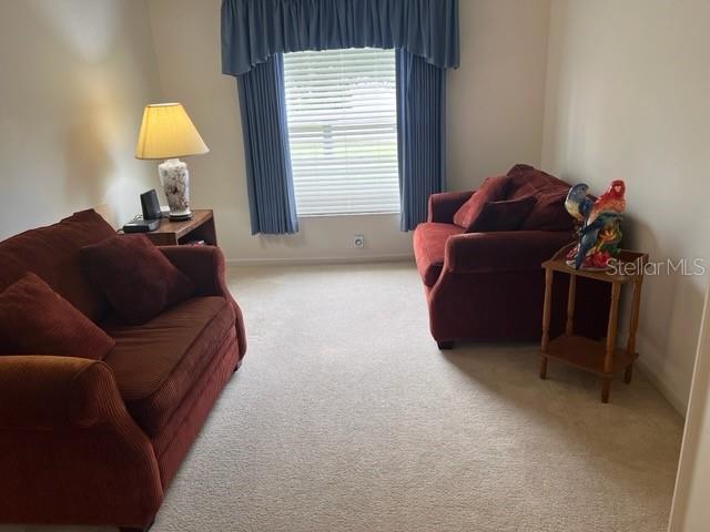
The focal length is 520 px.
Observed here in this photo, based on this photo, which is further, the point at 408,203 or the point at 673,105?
the point at 408,203

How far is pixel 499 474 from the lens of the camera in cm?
200

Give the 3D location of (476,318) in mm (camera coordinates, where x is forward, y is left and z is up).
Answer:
(2877, -666, -289)

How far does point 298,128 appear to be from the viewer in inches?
169

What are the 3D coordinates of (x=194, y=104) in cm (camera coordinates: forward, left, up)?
(426, 130, 131)

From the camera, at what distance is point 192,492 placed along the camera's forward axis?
1997 mm

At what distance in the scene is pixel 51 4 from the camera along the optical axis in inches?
117

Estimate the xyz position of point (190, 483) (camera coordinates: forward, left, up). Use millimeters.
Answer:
(2045, 642, -850)

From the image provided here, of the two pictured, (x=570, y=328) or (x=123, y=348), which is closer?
(x=123, y=348)

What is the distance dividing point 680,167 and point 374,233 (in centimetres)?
256

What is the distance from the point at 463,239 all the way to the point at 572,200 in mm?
558

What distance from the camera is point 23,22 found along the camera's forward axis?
2.75 metres

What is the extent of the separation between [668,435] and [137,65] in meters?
4.03

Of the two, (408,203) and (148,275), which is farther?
(408,203)

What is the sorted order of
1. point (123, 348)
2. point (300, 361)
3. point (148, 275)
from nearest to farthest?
point (123, 348) < point (148, 275) < point (300, 361)

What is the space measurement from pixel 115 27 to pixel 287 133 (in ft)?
4.58

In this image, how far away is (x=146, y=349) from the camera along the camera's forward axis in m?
2.07

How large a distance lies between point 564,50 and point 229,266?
3127 millimetres

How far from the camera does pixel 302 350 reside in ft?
10.0

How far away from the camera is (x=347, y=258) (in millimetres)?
4582

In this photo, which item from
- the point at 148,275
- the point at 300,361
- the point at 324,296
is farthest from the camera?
the point at 324,296

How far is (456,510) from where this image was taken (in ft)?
6.06

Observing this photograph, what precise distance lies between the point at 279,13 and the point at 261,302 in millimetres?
2125
